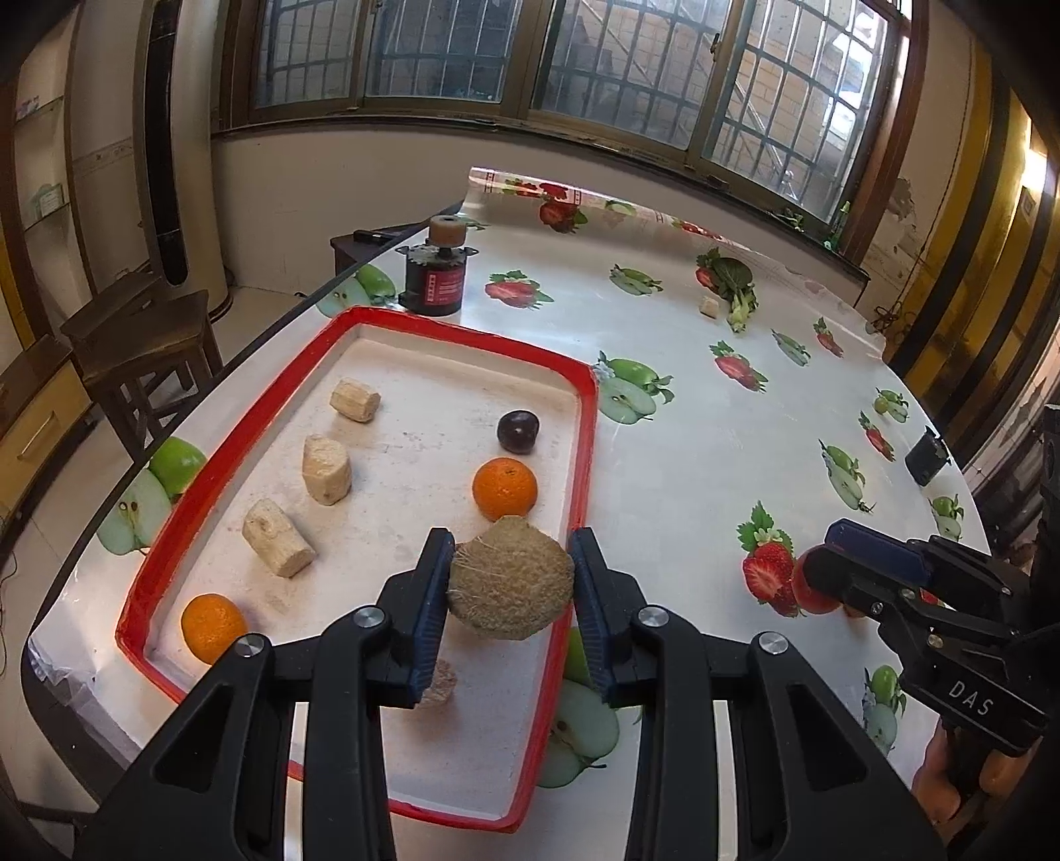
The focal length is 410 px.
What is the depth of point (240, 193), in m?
1.339
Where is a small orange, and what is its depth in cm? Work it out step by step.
Location: (505, 485)
Edge pixels: (472, 493), (536, 483)
Size in the image = sqrt((536 - 472)^2 + (493 - 483)^2) = 65 px
Real size ≈ 3.5 cm
Depth = focal length * real size / size in the image = 410 * 3.5 / 65 = 22.1 cm
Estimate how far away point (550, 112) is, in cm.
109.6
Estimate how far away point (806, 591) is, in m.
0.129
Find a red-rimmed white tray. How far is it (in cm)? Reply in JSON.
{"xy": [462, 763], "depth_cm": 13.9}
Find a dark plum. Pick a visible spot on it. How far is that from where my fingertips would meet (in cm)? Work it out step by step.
Where the fingertips would meet: at (508, 540), depth ≈ 13.1 cm
Dark plum: at (517, 428), depth ≈ 25.7 cm
Forward = object depth - fingertip depth = 25.7 - 13.1 = 12.6 cm
Right of the fingertips ≈ 0.5 cm
Down from the fingertips ≈ -3.8 cm
Distance = sqrt(forward^2 + right^2 + down^2) = sqrt(12.6^2 + 0.5^2 + (-3.8)^2) = 13.2 cm
